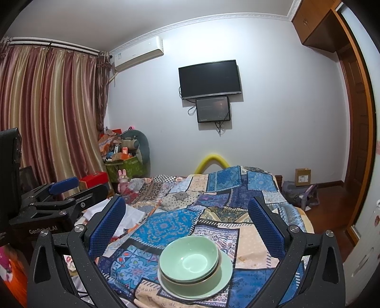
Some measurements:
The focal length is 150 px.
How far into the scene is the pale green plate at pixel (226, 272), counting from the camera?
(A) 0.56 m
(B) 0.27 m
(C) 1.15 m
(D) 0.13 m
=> (B) 0.27 m
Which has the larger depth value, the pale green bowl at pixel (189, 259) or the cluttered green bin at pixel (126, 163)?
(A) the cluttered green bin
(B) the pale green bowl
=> (A) the cluttered green bin
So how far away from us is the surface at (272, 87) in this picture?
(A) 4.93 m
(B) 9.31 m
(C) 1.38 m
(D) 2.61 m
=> (C) 1.38 m
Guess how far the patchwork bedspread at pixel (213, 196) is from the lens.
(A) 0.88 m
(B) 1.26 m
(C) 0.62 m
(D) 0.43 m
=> (A) 0.88 m
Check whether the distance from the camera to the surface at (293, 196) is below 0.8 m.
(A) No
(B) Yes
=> (A) No
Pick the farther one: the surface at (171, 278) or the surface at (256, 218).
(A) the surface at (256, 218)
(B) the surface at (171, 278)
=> (B) the surface at (171, 278)
